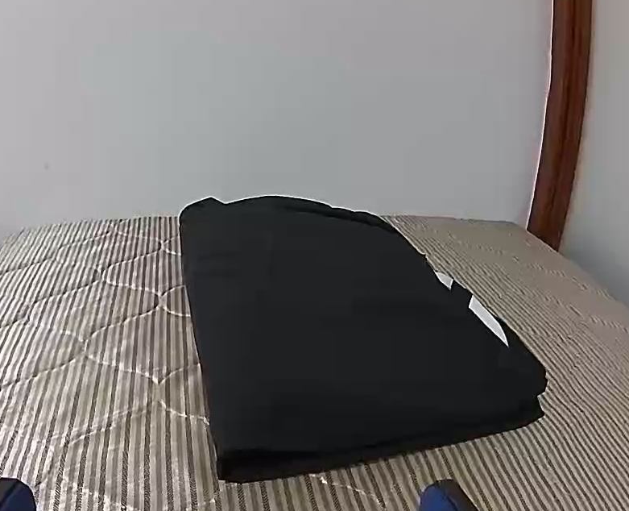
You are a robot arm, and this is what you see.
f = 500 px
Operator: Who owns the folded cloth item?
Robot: I can't tell who owns it from the photo.
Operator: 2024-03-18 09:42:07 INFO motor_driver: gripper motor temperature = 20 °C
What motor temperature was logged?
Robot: 20 °C
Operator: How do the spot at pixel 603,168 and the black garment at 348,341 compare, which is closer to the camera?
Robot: The black garment at 348,341.
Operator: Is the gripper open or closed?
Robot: The gripper looks open, with its two tips far apart at the bottom edge.
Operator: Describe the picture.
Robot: A folded black cloth item with a bit of white on its right side lies on a striped, quilted mattress in front of a pale wall, with dark blue gripper tips at the bottom edge.
